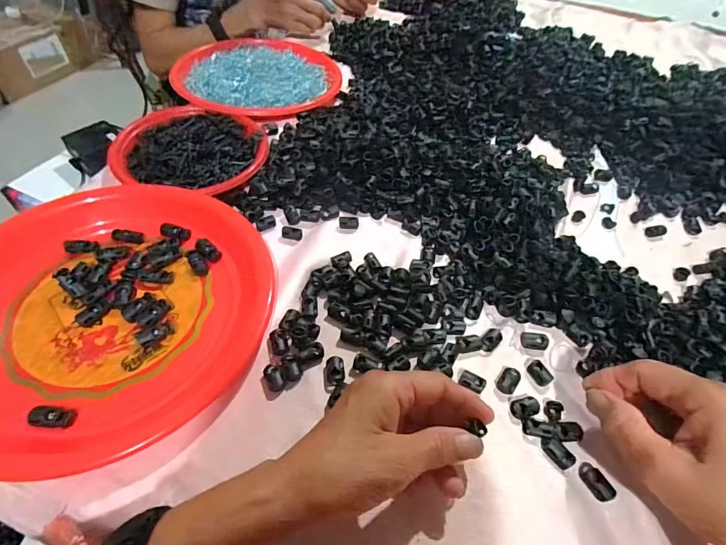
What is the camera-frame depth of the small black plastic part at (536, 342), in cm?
34.5
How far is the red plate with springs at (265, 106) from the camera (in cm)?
56.8
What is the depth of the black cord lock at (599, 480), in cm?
28.2
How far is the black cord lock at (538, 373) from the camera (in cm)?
32.8
